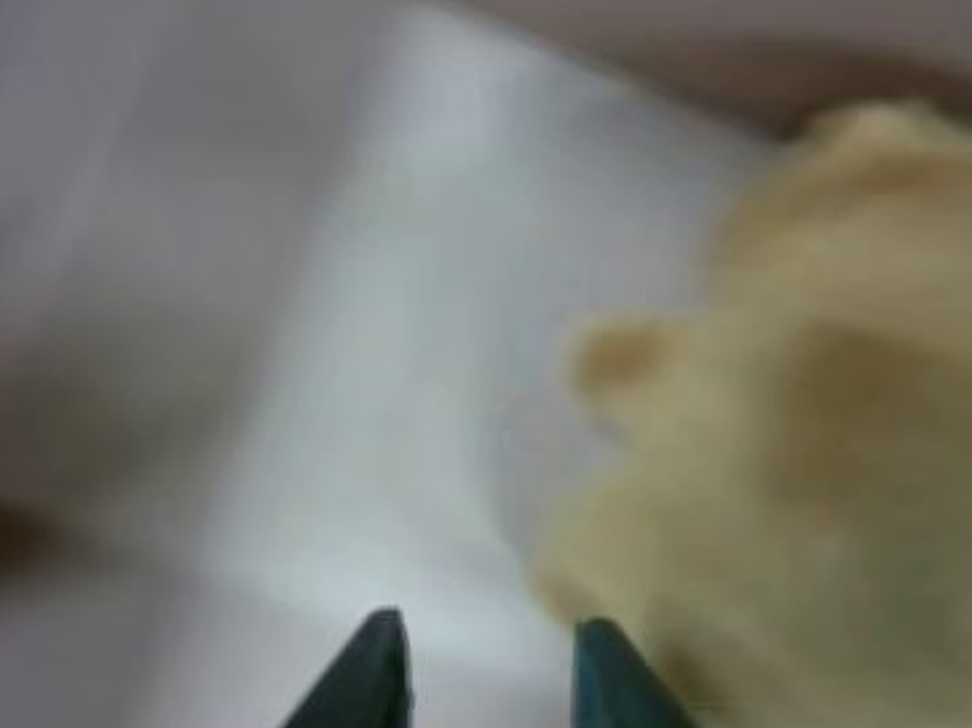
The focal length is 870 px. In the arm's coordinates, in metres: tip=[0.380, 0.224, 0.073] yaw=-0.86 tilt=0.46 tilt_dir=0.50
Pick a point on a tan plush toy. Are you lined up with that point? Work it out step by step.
Tan plush toy: pixel (919, 536)
Where the gripper would land: (470, 517)
Offset right in the image ≈ 0.048 m
Offset up in the image ≈ 0.011 m (as if seen from straight overhead; perspective puts the point's pixel below the landing spot)
Image right, in the arm's axes = (cos(yaw), sin(yaw)) = (cos(-0.86), sin(-0.86)) = (0.652, -0.758)
Image up, in the arm's axes = (-sin(yaw), cos(yaw)) = (0.758, 0.652)
Move = offset right × image right + offset up × image up = 0.048 × (0.652, -0.758) + 0.011 × (0.758, 0.652) = (0.040, -0.029) m
Target = tip + move = (0.380, 0.224) + (0.040, -0.029) = (0.420, 0.195) m
Length of the move = √(0.040² + (-0.029)²) = 0.049 m
Lined up (within 0.02 m)? 0.049 ≥ 0.02, so no
